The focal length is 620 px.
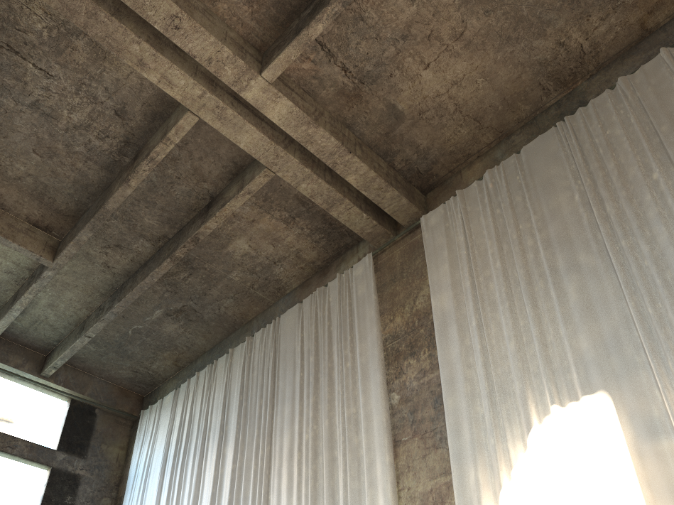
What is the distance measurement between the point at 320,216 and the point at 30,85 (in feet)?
16.1

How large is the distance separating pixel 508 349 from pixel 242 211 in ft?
18.3

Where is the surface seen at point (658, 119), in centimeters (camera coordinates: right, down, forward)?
(393, -161, 791)

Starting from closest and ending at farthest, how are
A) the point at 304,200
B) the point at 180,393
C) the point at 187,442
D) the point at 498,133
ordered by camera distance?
the point at 498,133 → the point at 304,200 → the point at 187,442 → the point at 180,393

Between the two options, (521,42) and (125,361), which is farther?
(125,361)

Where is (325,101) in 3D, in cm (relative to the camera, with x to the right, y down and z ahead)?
(-17, -223, 974)

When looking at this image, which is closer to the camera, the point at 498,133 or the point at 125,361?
the point at 498,133

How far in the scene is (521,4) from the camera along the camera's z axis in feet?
28.7

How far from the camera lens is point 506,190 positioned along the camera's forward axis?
9234mm

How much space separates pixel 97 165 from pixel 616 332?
8.25m

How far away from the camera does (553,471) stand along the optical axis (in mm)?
6452

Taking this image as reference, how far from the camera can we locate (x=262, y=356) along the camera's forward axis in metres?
12.0

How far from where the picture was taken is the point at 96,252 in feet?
39.2

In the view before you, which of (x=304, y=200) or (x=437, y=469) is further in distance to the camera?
(x=304, y=200)

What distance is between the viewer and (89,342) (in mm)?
13948

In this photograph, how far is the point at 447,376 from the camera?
8197 mm

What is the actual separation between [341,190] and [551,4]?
3.91 metres

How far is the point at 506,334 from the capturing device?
7809mm

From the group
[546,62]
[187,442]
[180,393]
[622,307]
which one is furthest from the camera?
[180,393]

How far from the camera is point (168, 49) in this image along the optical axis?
8809 millimetres

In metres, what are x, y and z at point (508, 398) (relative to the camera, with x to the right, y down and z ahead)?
(2.05, 1.74, 7.32)

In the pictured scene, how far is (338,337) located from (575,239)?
4.19m

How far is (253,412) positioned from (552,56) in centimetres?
756
